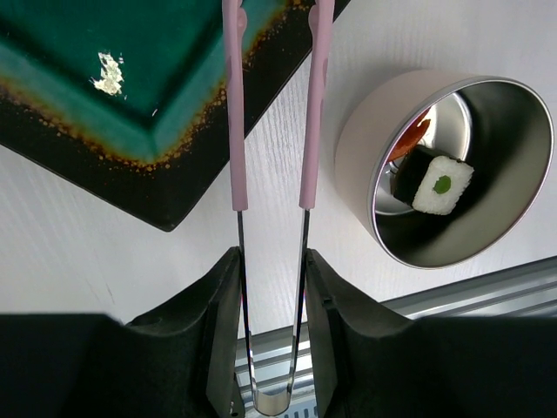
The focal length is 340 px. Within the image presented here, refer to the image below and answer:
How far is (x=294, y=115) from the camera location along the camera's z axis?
215 mm

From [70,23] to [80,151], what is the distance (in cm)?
6.0

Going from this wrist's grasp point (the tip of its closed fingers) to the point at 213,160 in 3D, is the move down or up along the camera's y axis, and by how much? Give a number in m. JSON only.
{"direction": "up", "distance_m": 0.048}

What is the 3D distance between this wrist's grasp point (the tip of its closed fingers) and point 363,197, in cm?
6.9

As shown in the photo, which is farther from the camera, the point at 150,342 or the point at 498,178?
the point at 498,178

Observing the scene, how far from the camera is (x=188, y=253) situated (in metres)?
0.243

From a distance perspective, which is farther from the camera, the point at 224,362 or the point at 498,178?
the point at 498,178

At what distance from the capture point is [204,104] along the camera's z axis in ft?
0.603

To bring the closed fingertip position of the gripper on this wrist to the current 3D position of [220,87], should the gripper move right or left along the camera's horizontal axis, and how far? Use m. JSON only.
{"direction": "left", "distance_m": 0.030}

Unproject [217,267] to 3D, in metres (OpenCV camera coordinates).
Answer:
(-0.022, 0.019, 0.117)

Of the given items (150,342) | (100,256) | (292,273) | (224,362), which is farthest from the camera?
(292,273)

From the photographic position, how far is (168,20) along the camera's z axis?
0.552 feet

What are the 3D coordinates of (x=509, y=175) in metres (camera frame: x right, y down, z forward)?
(0.151, -0.024, 0.221)

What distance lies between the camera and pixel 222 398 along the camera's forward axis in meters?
0.080

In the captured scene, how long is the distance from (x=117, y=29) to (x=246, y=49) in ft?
0.210

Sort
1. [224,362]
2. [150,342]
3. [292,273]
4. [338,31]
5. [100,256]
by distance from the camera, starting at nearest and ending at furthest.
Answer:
1. [150,342]
2. [224,362]
3. [338,31]
4. [100,256]
5. [292,273]

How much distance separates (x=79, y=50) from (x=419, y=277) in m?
0.302

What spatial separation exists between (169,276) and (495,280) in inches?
12.40

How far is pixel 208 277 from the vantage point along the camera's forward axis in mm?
107

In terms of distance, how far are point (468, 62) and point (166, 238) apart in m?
0.236

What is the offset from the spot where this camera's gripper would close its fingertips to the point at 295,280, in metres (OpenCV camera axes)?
(0.015, 0.037, 0.128)

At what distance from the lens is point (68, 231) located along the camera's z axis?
0.215 metres

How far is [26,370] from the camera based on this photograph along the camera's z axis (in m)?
0.030

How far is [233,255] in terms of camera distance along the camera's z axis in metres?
0.130

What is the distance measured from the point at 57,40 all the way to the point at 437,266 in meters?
0.244

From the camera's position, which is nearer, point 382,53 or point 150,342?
point 150,342

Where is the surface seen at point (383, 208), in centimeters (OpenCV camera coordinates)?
(7.9, -0.3, 25.8)
